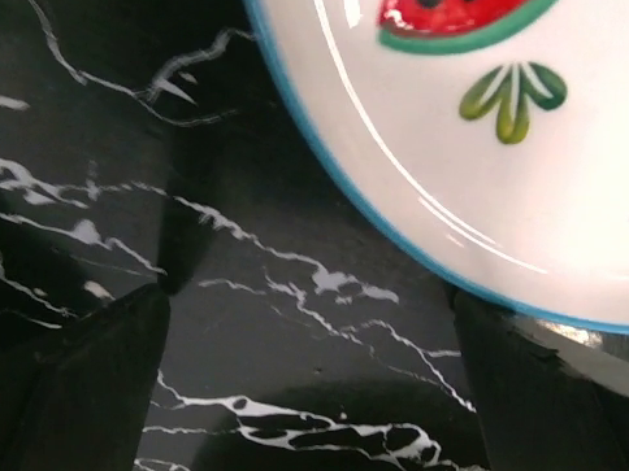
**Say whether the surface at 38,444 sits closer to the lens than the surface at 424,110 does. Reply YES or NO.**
YES

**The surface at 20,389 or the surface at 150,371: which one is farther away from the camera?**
The surface at 150,371 is further away.

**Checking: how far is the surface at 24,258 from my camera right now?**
Roughly 15.0 centimetres from the viewpoint.

